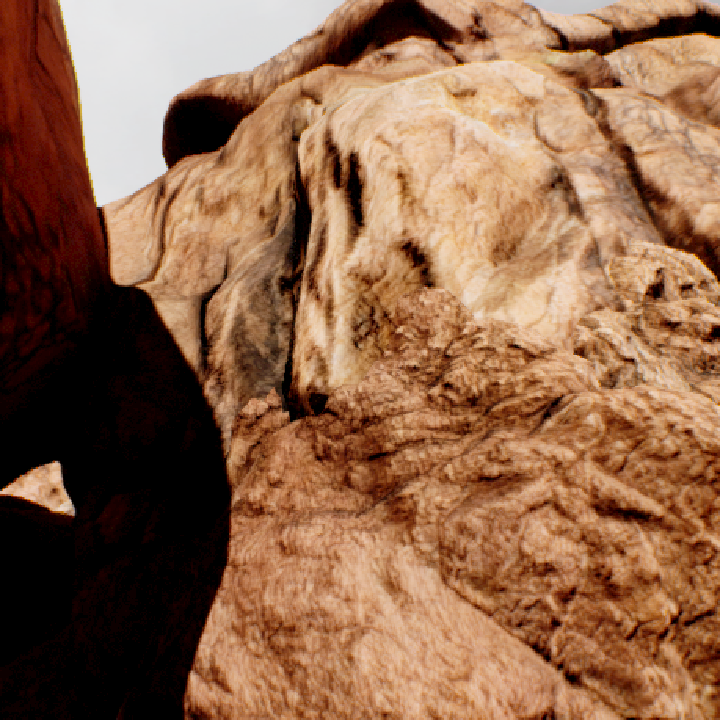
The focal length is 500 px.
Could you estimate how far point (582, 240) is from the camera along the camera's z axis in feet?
17.7

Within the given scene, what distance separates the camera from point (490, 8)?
1231 cm

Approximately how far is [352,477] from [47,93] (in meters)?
5.69

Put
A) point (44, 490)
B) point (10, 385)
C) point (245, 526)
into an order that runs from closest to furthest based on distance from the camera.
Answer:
point (245, 526), point (10, 385), point (44, 490)

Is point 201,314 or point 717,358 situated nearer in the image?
point 717,358

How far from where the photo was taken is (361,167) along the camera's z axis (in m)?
5.28

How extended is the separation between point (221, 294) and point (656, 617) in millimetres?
5579

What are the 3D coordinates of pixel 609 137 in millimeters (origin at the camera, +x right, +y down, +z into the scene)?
(3110, -2814, 6841)

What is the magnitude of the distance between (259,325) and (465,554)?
4034mm

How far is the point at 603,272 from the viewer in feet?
16.7

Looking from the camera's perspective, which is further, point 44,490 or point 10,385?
point 44,490

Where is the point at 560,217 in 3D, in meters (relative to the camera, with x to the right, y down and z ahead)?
(2.10, -1.51, 5.67)

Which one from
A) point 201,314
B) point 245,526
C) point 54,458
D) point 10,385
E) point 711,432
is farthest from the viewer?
point 54,458

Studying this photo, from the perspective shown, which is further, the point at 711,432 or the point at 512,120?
the point at 512,120

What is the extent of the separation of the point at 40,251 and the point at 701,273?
6539 millimetres

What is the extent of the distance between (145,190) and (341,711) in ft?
29.6

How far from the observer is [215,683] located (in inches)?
123

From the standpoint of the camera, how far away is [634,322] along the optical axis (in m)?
4.69

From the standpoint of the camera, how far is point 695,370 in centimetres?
444

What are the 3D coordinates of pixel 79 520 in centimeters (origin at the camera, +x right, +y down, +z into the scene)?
(-292, 166, 486)

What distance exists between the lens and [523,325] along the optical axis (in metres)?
4.32

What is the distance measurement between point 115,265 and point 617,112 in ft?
24.8

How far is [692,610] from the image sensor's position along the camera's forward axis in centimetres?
286
